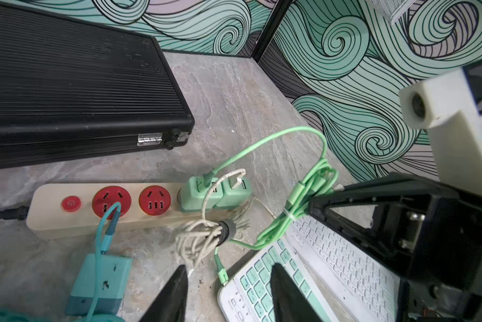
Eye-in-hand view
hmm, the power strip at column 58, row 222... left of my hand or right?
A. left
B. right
A. left
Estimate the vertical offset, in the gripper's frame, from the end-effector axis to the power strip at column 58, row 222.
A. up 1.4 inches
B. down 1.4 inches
B. down 1.4 inches
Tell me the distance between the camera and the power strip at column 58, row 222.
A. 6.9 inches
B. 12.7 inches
A. 6.9 inches
